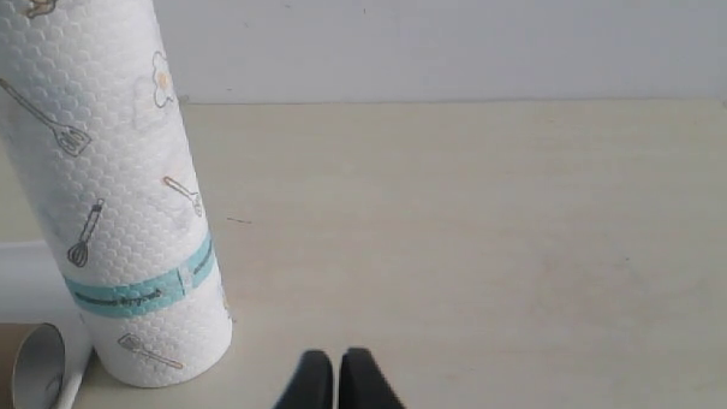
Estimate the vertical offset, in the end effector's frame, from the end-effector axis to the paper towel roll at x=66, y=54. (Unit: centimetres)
5.6 up
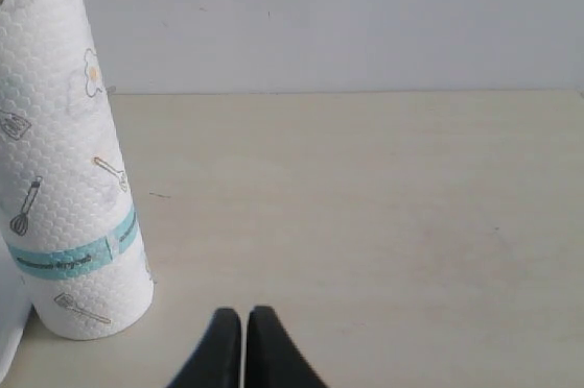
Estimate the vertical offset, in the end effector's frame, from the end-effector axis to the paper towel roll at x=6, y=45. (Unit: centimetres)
5.9 up
